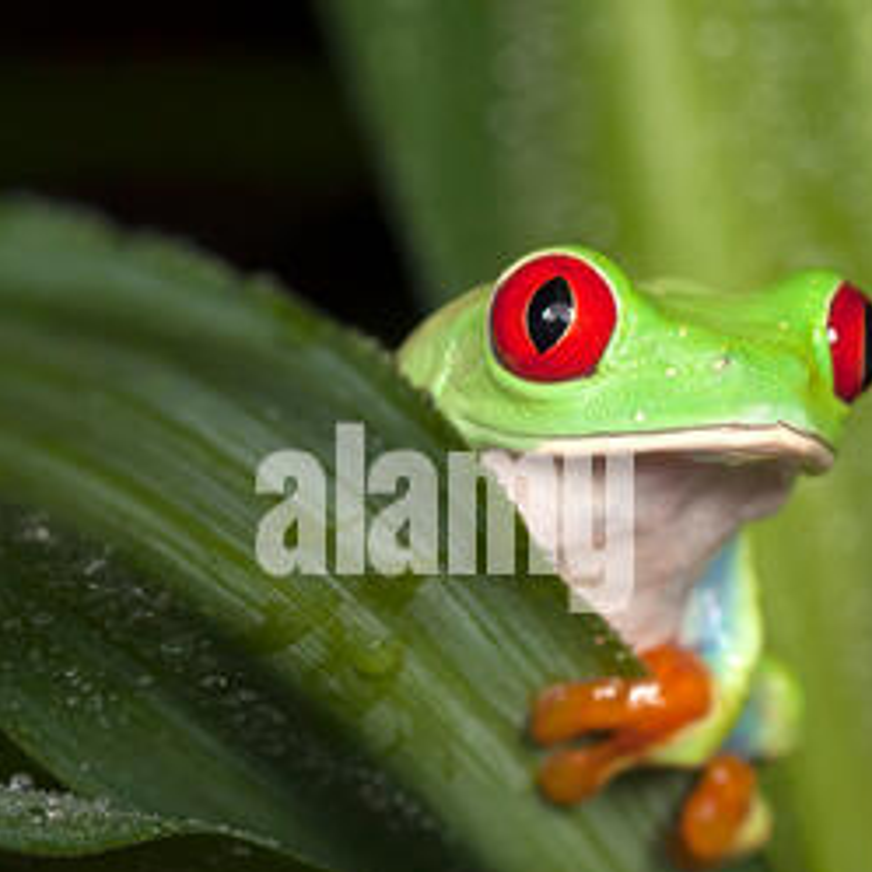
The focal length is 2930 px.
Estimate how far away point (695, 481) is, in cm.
14.1
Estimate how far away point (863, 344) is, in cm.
13.7
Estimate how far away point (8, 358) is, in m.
0.113
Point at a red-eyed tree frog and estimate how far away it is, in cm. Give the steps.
Position in the image: (688, 492)
Endpoints: (618, 267), (709, 863)
Apparent size = sqrt((709 - 618)^2 + (863 - 267)^2) = 603 px
Real size: about 2.8 cm
Depth = focal length * real size / apparent size = 2930 * 2.8 / 603 = 13.6 cm
